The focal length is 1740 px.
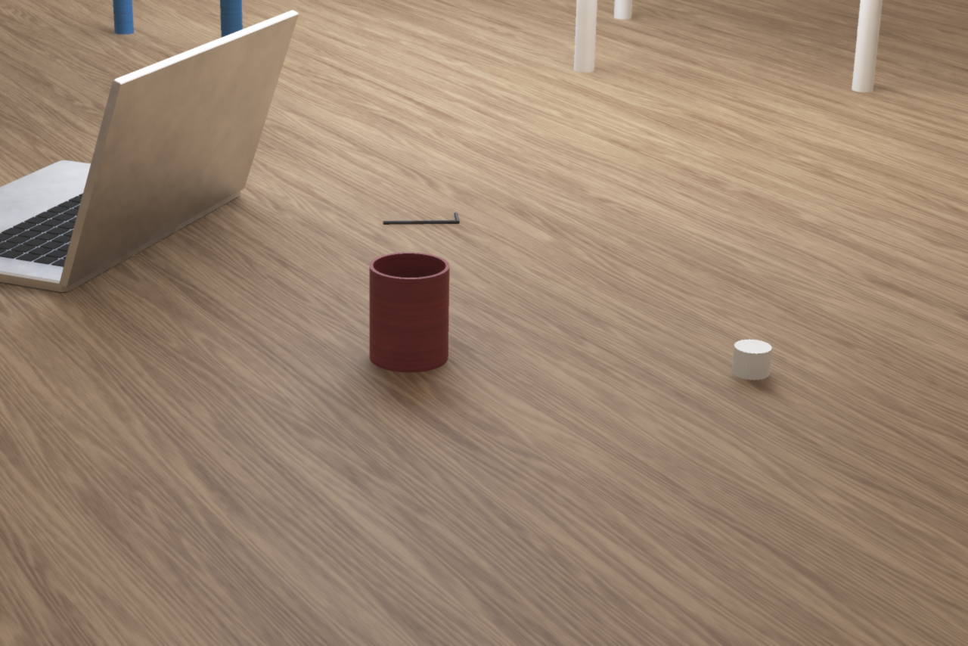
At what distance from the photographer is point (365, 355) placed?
1.439m

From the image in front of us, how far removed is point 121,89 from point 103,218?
14.2cm

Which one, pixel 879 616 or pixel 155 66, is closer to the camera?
pixel 879 616

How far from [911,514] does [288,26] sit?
0.848 m

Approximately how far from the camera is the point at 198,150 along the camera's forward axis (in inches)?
66.05

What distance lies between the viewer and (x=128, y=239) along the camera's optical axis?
1.627 meters

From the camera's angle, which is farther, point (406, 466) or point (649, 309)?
point (649, 309)

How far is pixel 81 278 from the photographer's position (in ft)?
5.154

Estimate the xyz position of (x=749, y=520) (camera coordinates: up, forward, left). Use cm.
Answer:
(-13.4, 118.2, -18.0)

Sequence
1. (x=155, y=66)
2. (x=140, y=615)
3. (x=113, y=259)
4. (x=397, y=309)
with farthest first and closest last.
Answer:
(x=113, y=259)
(x=155, y=66)
(x=397, y=309)
(x=140, y=615)

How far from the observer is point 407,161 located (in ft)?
6.481

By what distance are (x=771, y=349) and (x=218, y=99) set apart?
597 mm

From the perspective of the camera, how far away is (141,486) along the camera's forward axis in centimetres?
120.9

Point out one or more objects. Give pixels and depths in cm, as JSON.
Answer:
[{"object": "laptop", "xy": [147, 162], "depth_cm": 158.2}, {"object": "hex key", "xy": [424, 222], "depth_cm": 176.4}]

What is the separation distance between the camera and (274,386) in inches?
54.10

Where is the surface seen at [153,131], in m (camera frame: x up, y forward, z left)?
(0.172, 1.564, 0.297)

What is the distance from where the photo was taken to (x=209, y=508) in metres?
1.180

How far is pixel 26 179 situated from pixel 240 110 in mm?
272
